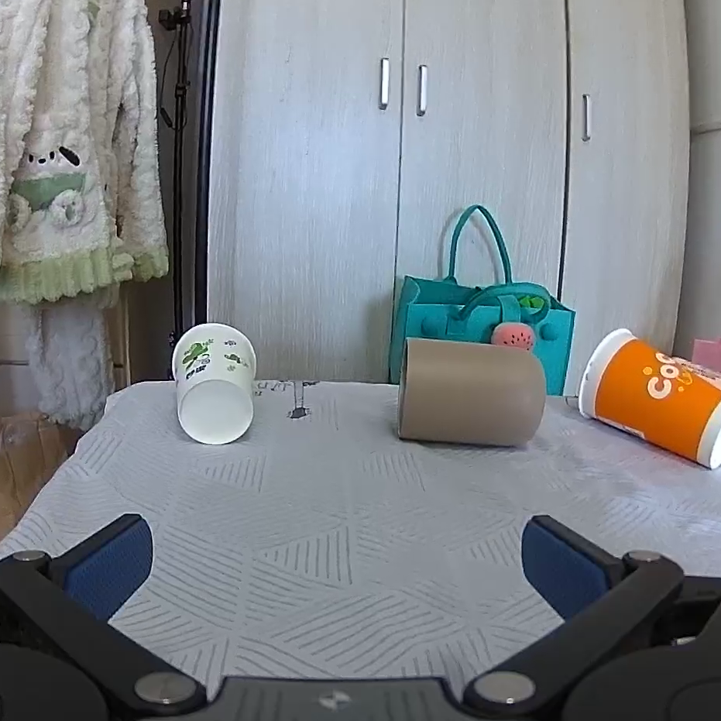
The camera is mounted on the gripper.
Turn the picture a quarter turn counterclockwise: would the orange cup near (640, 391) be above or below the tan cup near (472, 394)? Above.
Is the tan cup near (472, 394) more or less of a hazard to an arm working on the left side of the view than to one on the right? Less.
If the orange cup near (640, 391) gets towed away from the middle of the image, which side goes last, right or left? Left.
